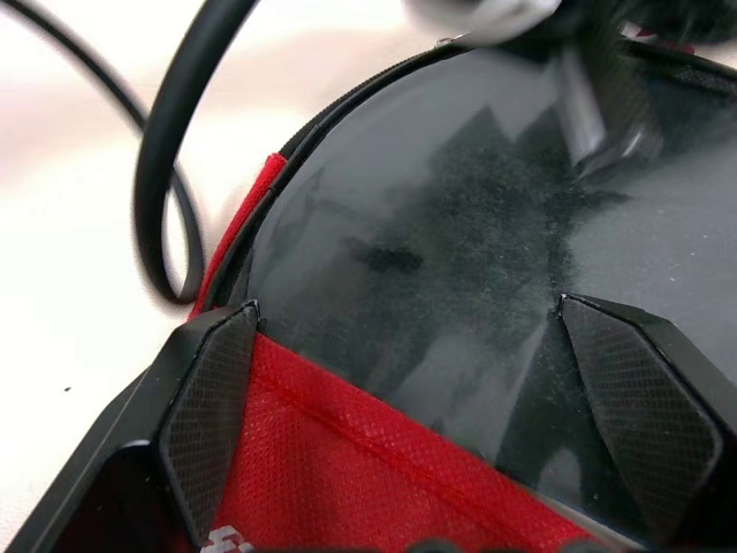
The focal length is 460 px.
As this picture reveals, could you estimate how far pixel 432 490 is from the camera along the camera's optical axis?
0.08 meters

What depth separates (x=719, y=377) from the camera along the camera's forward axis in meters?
0.06

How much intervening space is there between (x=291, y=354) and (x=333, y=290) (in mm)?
19

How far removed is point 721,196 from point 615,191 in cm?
2.7

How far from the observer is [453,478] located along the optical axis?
84 millimetres

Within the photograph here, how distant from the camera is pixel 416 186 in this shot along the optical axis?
11.9 centimetres

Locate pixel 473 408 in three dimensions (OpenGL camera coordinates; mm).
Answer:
(22, -27, -92)

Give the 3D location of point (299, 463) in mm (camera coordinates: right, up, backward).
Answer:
(-12, -36, -88)

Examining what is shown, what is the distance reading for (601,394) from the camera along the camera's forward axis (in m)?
0.08

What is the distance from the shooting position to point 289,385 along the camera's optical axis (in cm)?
9.4

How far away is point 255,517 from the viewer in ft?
0.27

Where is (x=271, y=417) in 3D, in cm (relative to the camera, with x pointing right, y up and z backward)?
(-1.9, -2.9, -9.2)

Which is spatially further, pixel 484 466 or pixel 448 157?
pixel 448 157

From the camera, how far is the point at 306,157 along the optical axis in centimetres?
12.4

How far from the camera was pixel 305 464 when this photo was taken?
0.290 feet

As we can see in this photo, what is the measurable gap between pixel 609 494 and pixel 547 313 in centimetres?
3.7

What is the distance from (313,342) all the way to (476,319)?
3.7cm

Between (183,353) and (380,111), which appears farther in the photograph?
(380,111)

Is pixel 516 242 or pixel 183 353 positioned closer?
pixel 183 353

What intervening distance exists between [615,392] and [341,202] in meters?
0.07

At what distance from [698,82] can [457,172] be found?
0.08 meters
